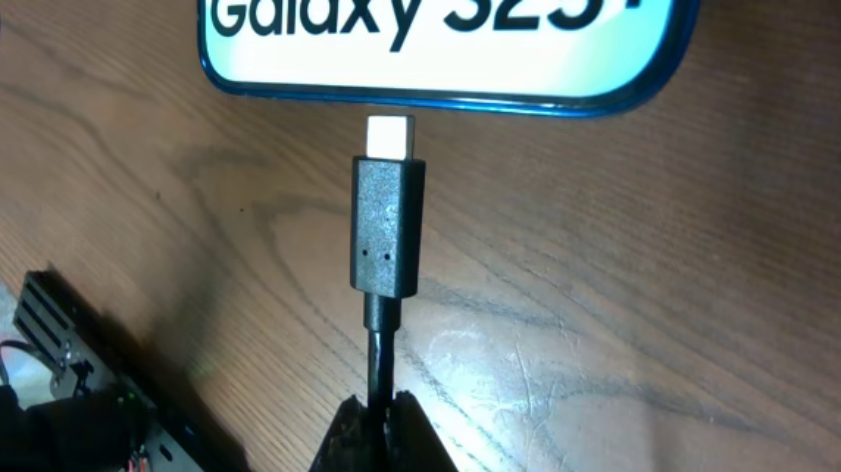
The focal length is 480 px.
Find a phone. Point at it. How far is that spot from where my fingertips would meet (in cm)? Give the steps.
Where the fingertips would meet: pixel (365, 437), depth: about 9.5 cm
Phone: pixel (555, 58), depth: about 5.4 cm
Forward = object depth - fingertip depth = 5.4 - 9.5 = -4.1 cm
Right of the fingertips: about 2.2 cm
Down from the fingertips: about -5.8 cm
Distance = sqrt(forward^2 + right^2 + down^2) = sqrt((-4.1)^2 + 2.2^2 + (-5.8)^2) = 7.4 cm
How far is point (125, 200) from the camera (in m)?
0.413
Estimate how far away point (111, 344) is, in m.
0.416
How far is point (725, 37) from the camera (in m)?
0.201
